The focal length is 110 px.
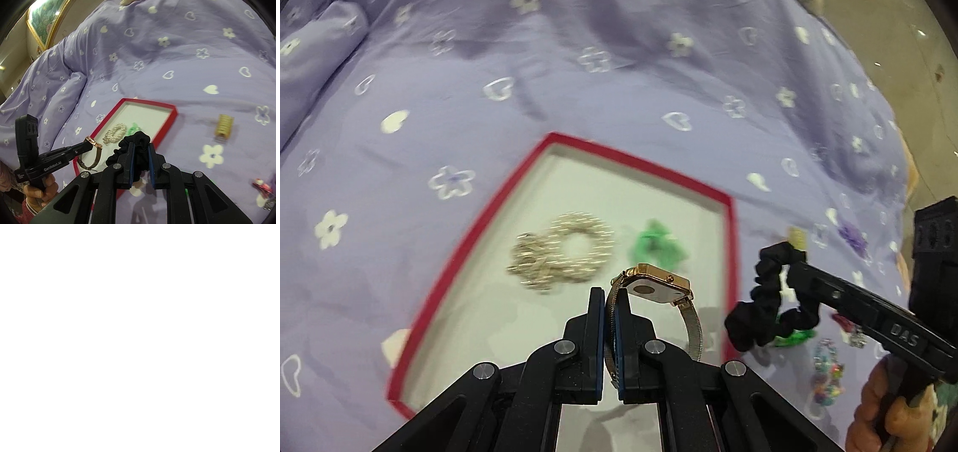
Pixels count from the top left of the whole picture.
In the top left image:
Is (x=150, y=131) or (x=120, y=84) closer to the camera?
(x=150, y=131)

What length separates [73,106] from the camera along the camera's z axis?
0.60 meters

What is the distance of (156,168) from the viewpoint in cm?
7.3

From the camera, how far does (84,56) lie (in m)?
0.49

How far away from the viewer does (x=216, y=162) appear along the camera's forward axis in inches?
4.99

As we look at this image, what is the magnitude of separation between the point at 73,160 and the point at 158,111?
310 mm

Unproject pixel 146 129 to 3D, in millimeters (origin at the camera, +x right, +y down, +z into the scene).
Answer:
(15, 27, 251)

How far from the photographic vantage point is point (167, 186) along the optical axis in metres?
0.06

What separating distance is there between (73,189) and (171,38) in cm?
42.8

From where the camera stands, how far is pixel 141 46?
1.104 feet

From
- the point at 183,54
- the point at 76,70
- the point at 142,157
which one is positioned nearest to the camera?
the point at 142,157

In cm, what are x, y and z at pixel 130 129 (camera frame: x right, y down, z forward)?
(-2.5, 2.8, 25.8)

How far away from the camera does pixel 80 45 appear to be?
0.43 meters

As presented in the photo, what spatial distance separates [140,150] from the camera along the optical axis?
4.61 inches

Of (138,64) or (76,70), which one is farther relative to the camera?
(76,70)

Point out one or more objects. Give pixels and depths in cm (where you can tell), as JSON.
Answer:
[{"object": "watch", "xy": [93, 143], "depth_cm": 19.1}, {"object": "red clip", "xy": [262, 187]}, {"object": "black scrunchie", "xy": [139, 139], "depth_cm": 12.7}]

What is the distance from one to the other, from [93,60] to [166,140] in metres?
0.56

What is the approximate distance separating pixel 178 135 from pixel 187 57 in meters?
0.26
